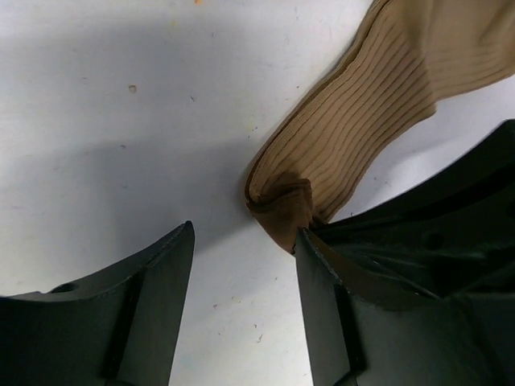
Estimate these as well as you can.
### How far do I shift left or right to line up with the tan sock near [419, 52]?
A: 10.8 cm to the right B: 10.8 cm to the left
A

### Along the gripper's pointing direction, how far is the fingertip plane from the tan sock near [419, 52]?
A: 11.5 cm B: 16.8 cm C: 7.9 cm
A

